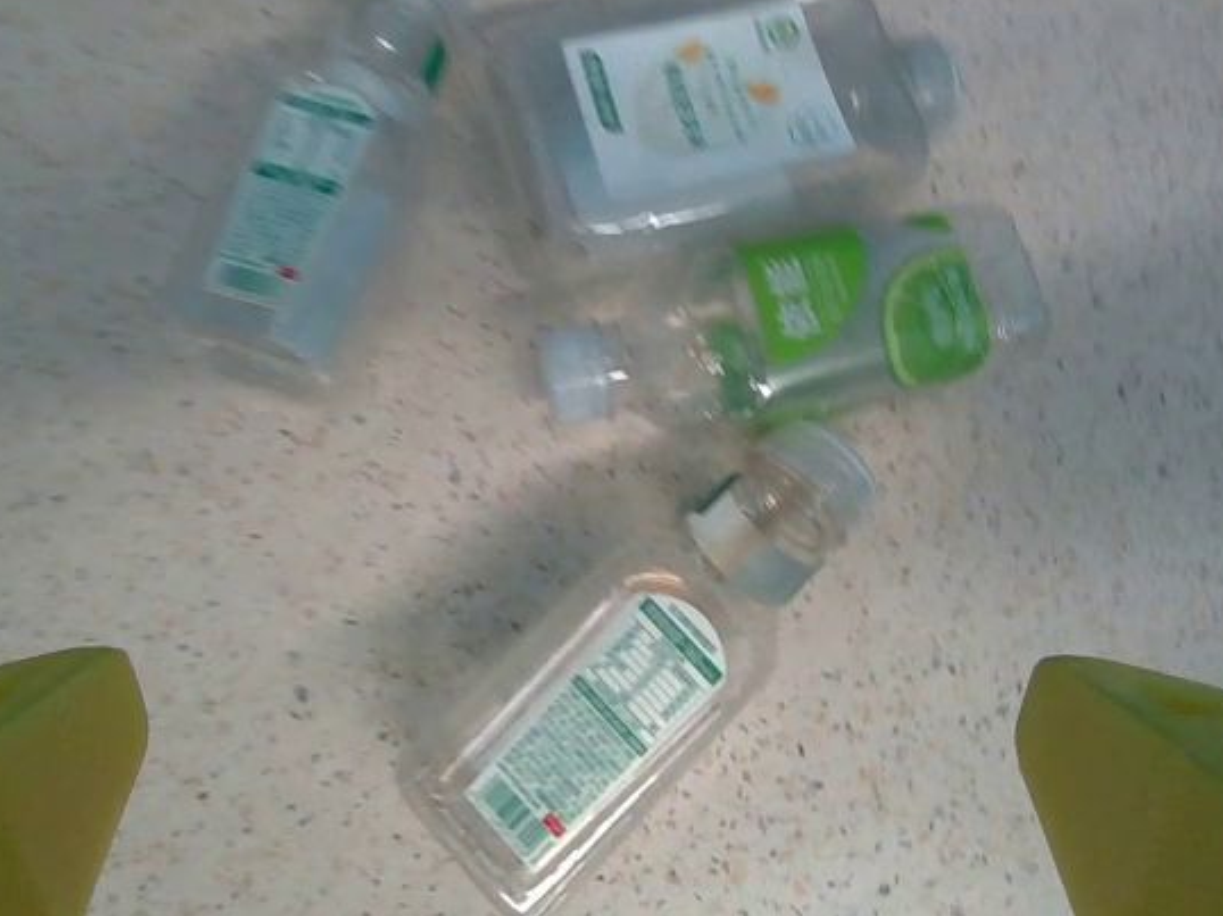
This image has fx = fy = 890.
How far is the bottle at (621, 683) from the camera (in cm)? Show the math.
True size: about 15.9 cm
Edge pixels: (452, 853), (852, 452)
Size in the image = sqrt((852 - 452)^2 + (853 - 452)^2) = 566 px
Distance from the camera = focal length * true size / size in the image = 890 * 15.9 / 566 = 25.0 cm
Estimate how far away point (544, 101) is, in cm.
28.9
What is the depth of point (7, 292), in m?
0.31
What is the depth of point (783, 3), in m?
0.31
